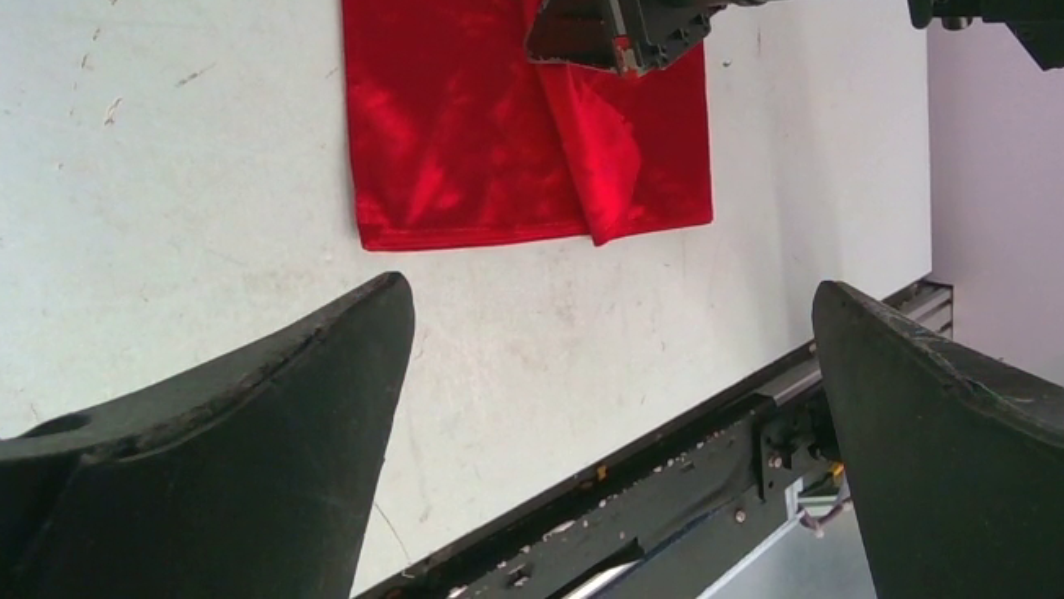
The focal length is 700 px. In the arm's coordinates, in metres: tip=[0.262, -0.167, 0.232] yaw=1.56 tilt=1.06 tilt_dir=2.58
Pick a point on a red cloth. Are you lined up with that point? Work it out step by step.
Red cloth: at (513, 150)
Going straight down, the gripper lands at: (265, 236)
Offset right in the picture ≈ 0.133 m
Offset up in the picture ≈ 0.042 m
Picture right, in the arm's axes = (cos(yaw), sin(yaw)) = (cos(1.56), sin(1.56)) = (0.011, 1.000)
Picture up, in the arm's axes = (-sin(yaw), cos(yaw)) = (-1.000, 0.011)
Move = offset right × picture right + offset up × picture up = 0.133 × (0.011, 1.000) + 0.042 × (-1.000, 0.011) = (-0.041, 0.133) m
Goal = tip + move = (0.262, -0.167) + (-0.041, 0.133) = (0.221, -0.034) m
Distance to move = √((-0.041)² + 0.133²) = 0.139 m
Lined up (within 0.02 m)? 0.139 ≥ 0.02, so no
